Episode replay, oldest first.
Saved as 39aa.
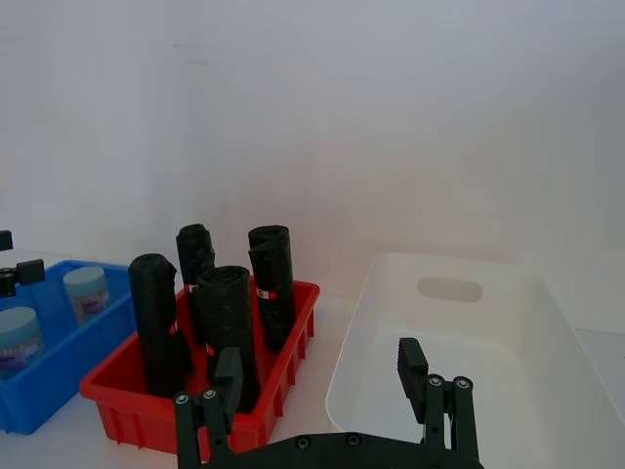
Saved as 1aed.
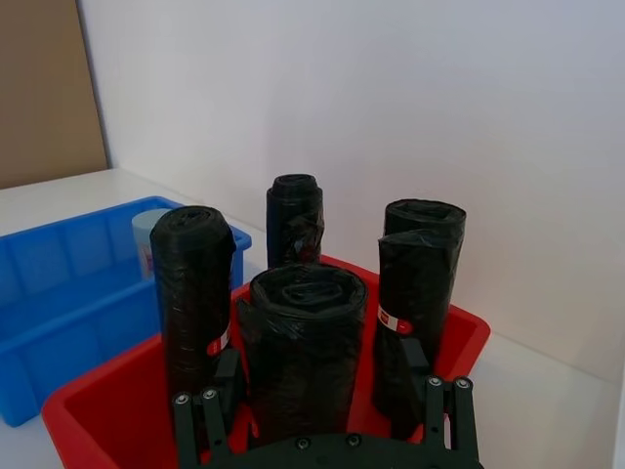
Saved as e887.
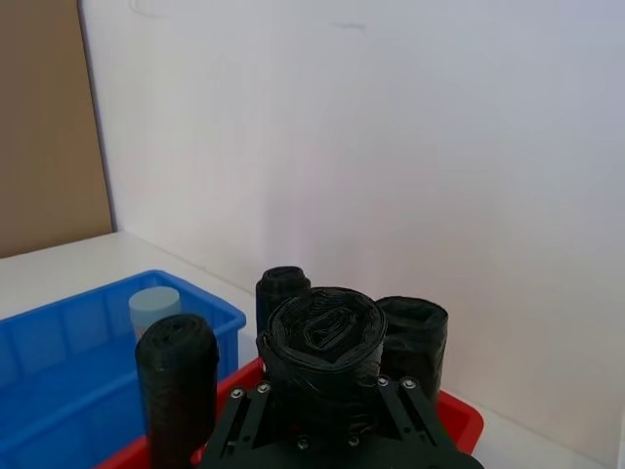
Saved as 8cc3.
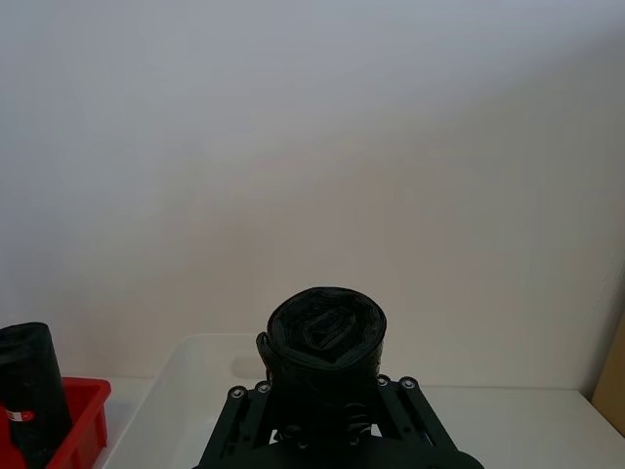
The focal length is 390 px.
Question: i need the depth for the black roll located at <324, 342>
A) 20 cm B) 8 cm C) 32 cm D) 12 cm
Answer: D) 12 cm

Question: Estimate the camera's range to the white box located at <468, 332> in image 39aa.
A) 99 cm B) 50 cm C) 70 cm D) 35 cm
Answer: B) 50 cm

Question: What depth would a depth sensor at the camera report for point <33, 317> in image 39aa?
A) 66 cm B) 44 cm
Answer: B) 44 cm

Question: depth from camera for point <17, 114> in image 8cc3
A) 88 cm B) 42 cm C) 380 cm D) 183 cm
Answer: B) 42 cm

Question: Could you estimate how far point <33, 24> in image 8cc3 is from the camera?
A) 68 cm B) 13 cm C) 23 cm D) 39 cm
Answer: D) 39 cm

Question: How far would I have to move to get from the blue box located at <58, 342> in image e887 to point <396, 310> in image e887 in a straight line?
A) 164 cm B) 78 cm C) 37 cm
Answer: C) 37 cm

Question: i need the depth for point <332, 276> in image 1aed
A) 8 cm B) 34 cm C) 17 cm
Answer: C) 17 cm

